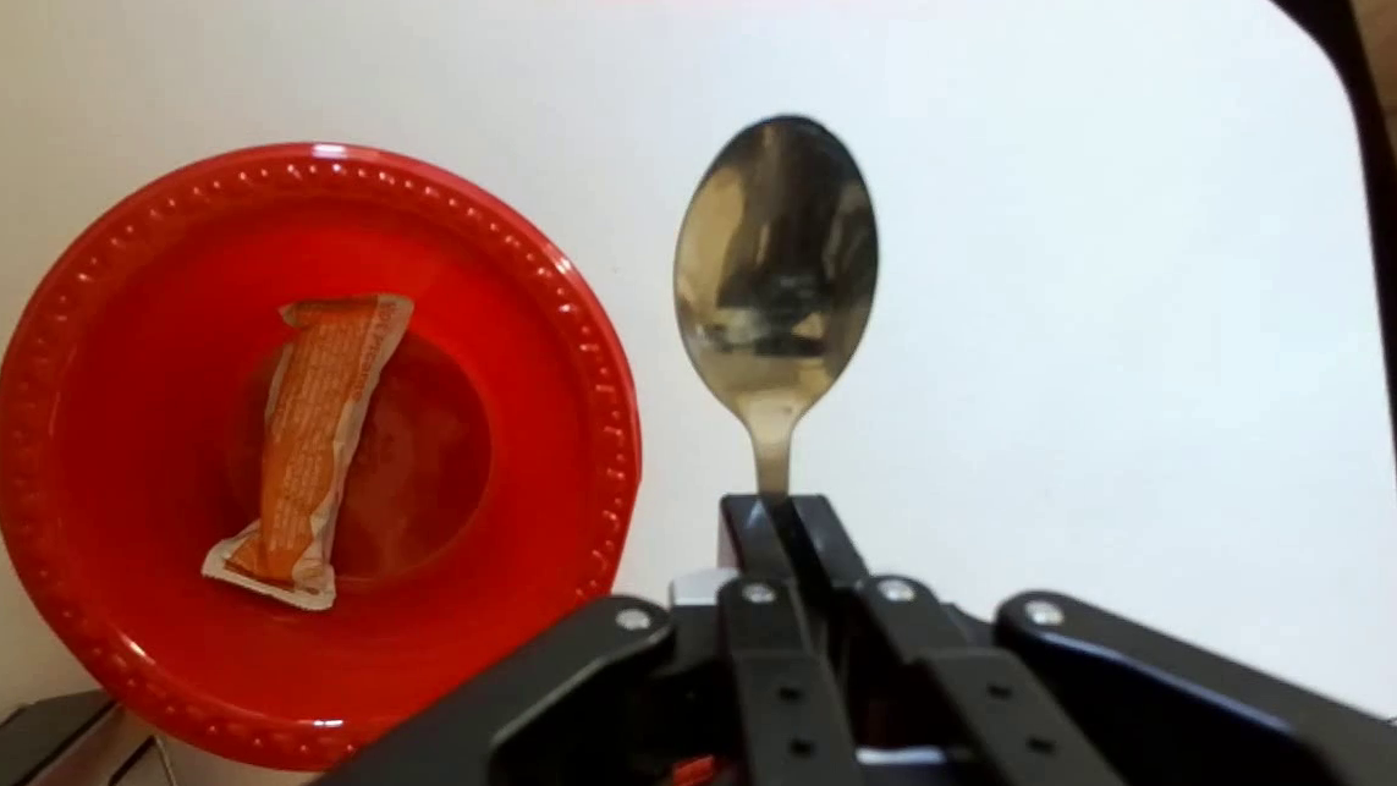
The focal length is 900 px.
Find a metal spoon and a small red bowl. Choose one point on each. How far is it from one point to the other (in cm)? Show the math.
Metal spoon: pixel (775, 257), depth ~ 16.8 cm
Small red bowl: pixel (126, 404), depth ~ 21.9 cm
Difference in the image plane ~ 15.2 cm
Depth difference = 21.9 - 16.8 = 5.1 cm
Total distance = sqrt(difference in the image plane**2 + depth difference**2) = sqrt(15.2**2 + 5.1**2) = 16.0 cm
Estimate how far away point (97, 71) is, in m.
0.241
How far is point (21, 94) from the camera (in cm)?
23.9
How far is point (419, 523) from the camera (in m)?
0.262
